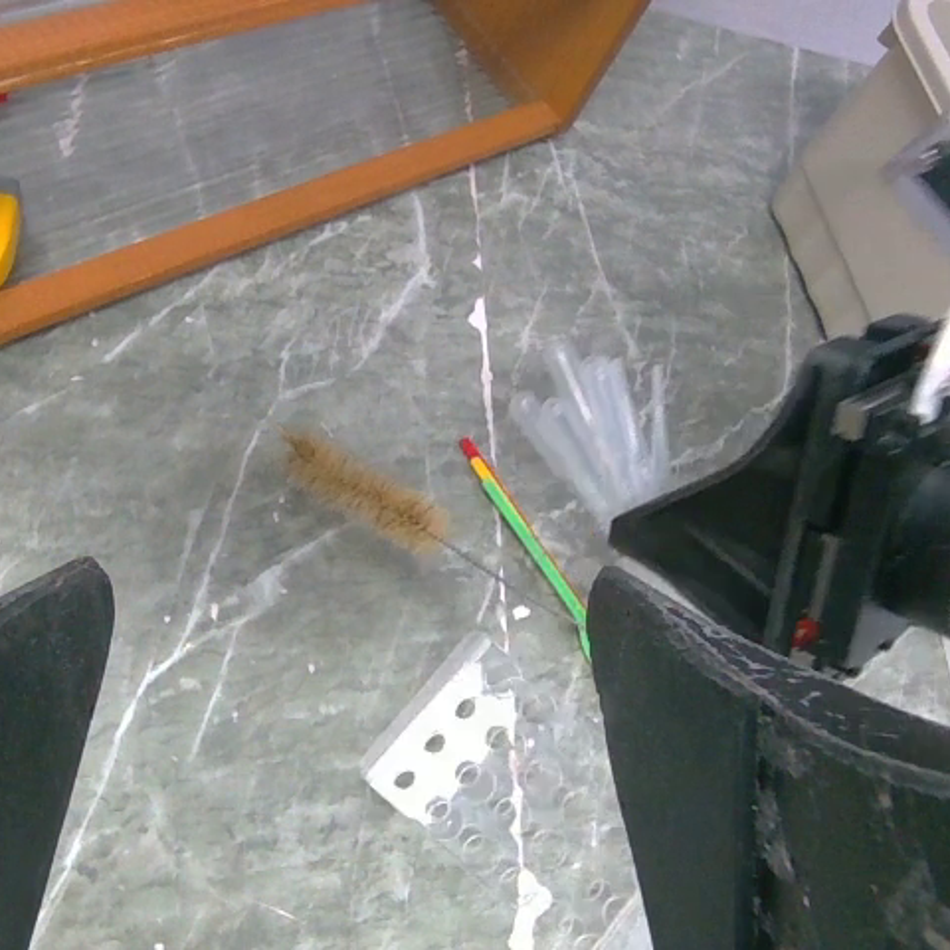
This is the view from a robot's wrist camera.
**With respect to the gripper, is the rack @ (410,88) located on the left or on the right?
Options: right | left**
right

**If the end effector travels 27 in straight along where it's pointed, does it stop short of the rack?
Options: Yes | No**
No

